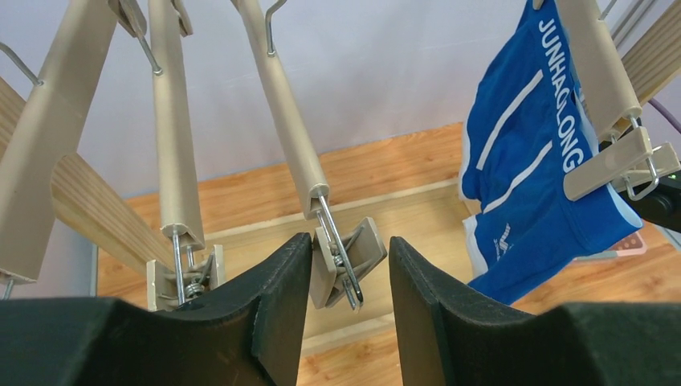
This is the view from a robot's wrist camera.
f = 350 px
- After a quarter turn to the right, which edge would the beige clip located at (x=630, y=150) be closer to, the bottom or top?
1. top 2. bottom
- 2
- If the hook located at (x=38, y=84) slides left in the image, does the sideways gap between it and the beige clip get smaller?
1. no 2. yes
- 1
